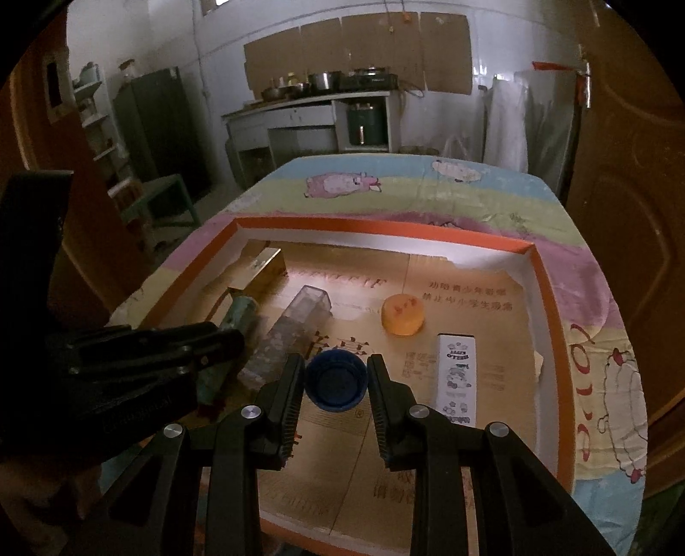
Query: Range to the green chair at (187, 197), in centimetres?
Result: 136.1 cm
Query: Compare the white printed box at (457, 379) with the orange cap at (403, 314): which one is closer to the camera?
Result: The white printed box
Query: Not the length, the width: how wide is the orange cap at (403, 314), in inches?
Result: 1.1 in
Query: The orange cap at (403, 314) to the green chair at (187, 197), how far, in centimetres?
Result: 164.7 cm
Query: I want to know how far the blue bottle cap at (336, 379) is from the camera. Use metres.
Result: 0.115 m
